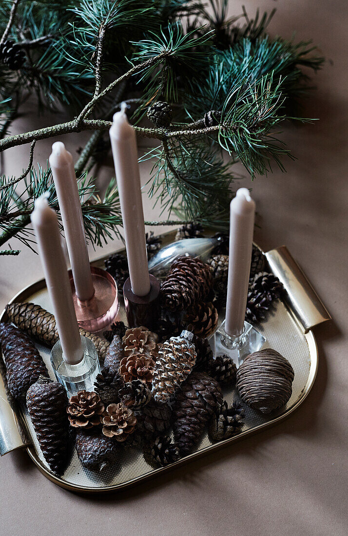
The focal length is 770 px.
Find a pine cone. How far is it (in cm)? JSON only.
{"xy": [46, 326], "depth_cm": 82.9}
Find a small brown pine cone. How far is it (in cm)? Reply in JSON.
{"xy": [85, 409], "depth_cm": 74.5}
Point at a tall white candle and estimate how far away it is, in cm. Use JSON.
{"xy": [130, 200], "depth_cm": 69.7}
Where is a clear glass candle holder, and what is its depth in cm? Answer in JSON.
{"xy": [77, 371], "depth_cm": 77.7}
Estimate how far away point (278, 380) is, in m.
0.77
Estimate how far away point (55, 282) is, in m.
0.67
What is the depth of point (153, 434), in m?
0.76
